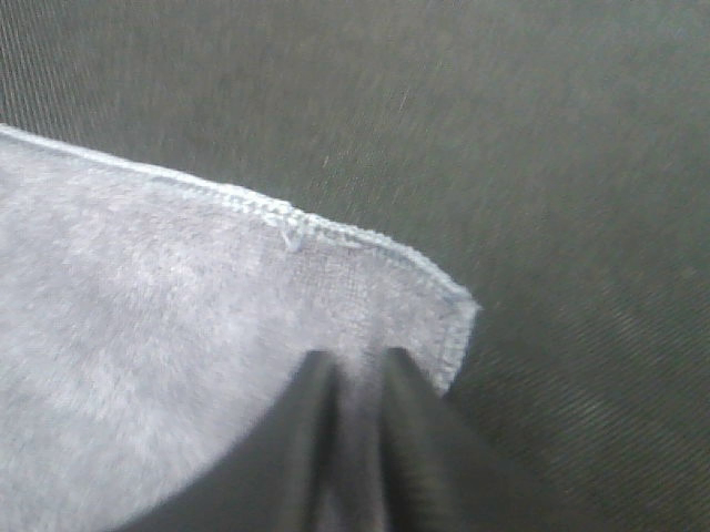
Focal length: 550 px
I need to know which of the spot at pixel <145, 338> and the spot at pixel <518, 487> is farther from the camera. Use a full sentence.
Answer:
Comparing the spot at pixel <518, 487> and the spot at pixel <145, 338>, the more distant object is the spot at pixel <145, 338>.
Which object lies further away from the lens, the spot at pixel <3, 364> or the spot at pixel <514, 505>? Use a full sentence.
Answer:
Measured from the camera, the farther of the spot at pixel <3, 364> and the spot at pixel <514, 505> is the spot at pixel <3, 364>.
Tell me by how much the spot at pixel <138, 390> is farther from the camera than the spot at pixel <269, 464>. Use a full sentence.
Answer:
The additional distance from the camera to the spot at pixel <138, 390>, beyond the spot at pixel <269, 464>, is 61 millimetres.
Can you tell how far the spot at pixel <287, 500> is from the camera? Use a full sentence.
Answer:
In camera coordinates, the spot at pixel <287, 500> has a depth of 65 millimetres.
